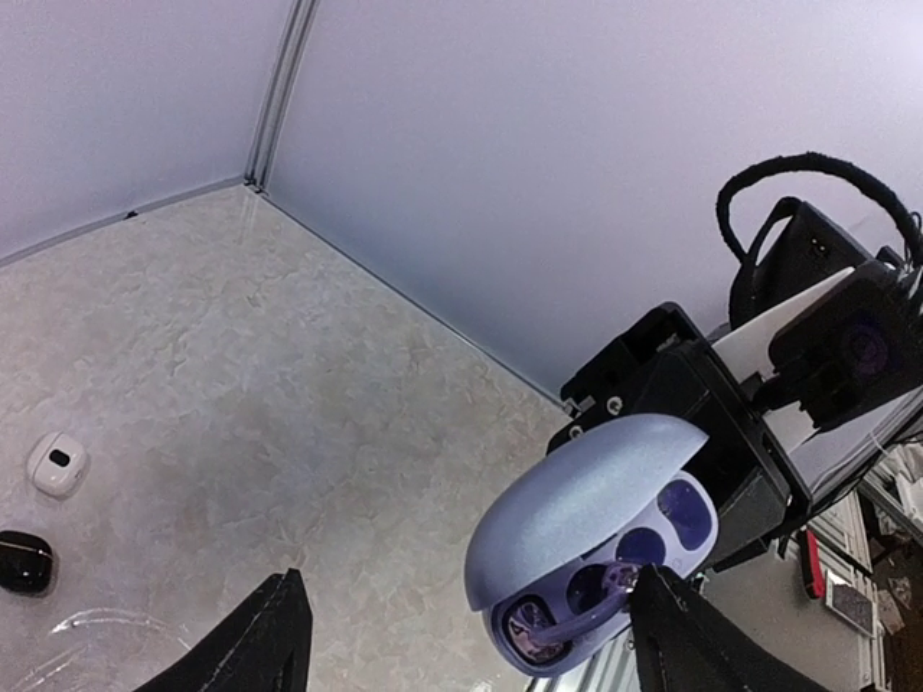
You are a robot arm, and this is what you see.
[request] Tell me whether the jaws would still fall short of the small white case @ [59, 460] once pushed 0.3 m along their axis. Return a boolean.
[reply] false
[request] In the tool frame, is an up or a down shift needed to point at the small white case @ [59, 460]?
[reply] To aim directly at the small white case @ [59, 460], the end effector must shift, in its own frame, down.
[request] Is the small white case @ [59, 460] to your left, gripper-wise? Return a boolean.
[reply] true
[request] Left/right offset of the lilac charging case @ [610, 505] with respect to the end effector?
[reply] Taken left-right from the claw, the lilac charging case @ [610, 505] is located 26 mm to the right.
